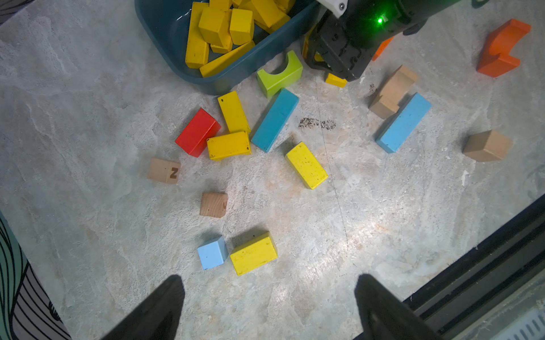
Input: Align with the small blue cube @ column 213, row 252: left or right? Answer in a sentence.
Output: To center on the small blue cube @ column 213, row 252, the arm must translate left.
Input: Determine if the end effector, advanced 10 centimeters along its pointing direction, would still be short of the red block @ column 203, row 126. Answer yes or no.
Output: Yes
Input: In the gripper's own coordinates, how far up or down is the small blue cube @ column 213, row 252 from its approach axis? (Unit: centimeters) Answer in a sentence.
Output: The TCP, moving up or down in the gripper frame to center on the small blue cube @ column 213, row 252, needs to go 11.7 centimeters down.
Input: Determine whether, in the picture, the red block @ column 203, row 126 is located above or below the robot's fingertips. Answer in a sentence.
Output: In the picture, the red block @ column 203, row 126 is above the robot's fingertips.
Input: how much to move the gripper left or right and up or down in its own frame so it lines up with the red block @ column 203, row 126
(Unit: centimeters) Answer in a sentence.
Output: To line the gripper up with the red block @ column 203, row 126 in its own frame, it should move 9.2 centimeters to the left and 2.0 centimeters up.
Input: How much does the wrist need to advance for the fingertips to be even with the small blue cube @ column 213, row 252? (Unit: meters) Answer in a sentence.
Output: Depth-wise, along the approach, the small blue cube @ column 213, row 252 lies in front of the fingers by 0.120 meters.
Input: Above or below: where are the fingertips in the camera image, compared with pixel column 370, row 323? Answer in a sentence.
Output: The fingertips appear above pixel column 370, row 323 in the camera image.
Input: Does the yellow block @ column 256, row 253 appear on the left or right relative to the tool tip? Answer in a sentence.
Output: The yellow block @ column 256, row 253 lies to the gripper's left.
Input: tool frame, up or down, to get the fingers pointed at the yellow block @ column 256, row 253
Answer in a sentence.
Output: To aim directly at the yellow block @ column 256, row 253, the end effector must shift, in its own frame, down.
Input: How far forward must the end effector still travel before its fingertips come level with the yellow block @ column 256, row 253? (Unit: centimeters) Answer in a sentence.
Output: To be level with the yellow block @ column 256, row 253, the gripper must still advance 11.8 centimeters.
